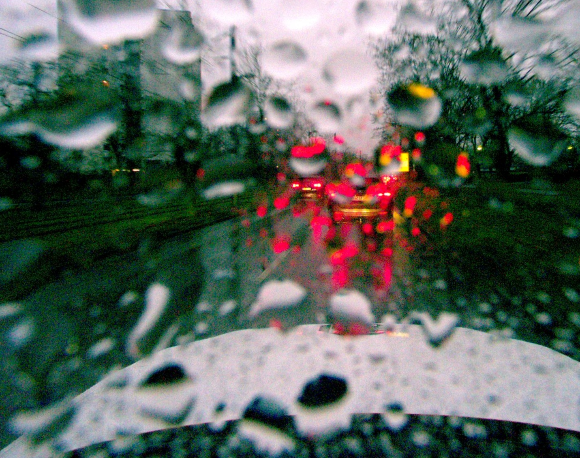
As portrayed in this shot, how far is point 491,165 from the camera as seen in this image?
43633mm

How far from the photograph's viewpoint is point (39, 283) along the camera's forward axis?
21.7 ft

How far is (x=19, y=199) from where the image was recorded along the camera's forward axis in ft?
106

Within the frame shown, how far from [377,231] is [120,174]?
42.2m

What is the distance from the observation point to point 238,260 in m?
7.68

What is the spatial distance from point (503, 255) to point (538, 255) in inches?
22.5

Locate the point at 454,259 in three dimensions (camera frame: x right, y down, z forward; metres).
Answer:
(2.99, 0.55, 6.86)

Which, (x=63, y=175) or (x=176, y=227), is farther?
(x=63, y=175)

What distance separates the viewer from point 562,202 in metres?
15.4

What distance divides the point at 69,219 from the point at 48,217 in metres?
1.76

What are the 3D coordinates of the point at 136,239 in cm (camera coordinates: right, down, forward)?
(-335, 17, 957)

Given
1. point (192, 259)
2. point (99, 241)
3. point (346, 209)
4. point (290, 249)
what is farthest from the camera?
point (192, 259)

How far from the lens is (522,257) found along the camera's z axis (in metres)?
6.11

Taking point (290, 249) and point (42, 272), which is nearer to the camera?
point (42, 272)

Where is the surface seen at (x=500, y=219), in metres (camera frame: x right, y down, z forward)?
(6.43, -0.26, 11.20)

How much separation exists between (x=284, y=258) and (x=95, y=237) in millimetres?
4982

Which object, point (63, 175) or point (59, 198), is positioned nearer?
point (59, 198)

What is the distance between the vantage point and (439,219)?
1174 cm

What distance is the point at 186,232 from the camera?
11.5m

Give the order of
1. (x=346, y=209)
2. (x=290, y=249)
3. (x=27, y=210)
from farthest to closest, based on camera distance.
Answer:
(x=27, y=210)
(x=346, y=209)
(x=290, y=249)

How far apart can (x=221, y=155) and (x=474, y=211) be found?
5973 cm

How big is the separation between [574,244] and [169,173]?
5783cm

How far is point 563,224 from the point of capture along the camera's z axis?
30.0ft
